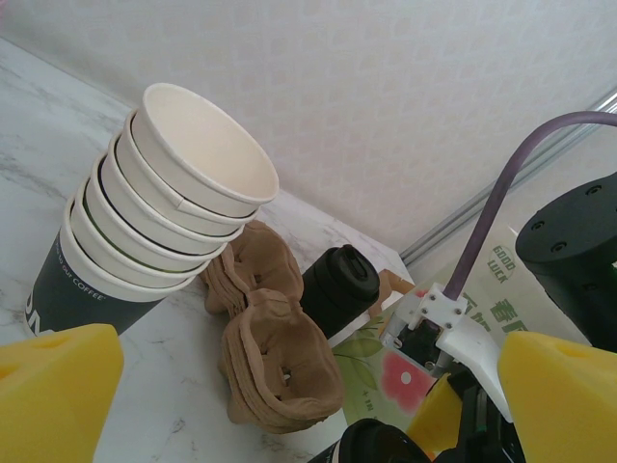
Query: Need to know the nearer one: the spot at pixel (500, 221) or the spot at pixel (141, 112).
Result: the spot at pixel (141, 112)
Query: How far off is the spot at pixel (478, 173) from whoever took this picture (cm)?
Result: 87 cm
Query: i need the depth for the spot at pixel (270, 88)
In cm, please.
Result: 59 cm
